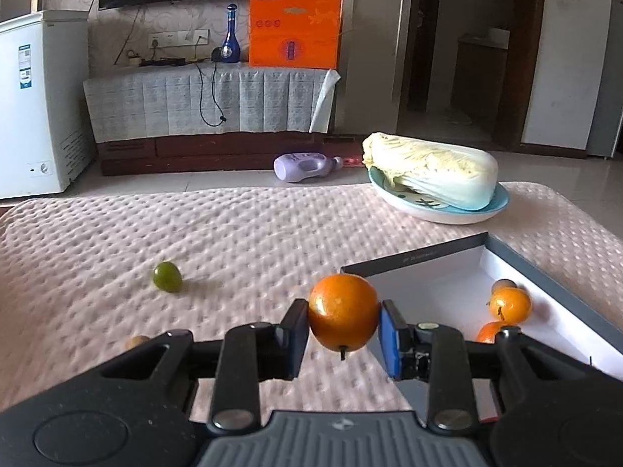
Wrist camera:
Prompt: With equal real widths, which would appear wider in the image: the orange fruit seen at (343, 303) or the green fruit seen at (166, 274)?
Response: The orange fruit

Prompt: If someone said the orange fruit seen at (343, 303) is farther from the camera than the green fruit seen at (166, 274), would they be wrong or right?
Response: Wrong

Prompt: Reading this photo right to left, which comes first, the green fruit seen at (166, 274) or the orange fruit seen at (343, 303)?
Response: The orange fruit

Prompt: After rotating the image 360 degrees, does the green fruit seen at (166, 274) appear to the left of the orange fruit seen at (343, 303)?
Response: Yes

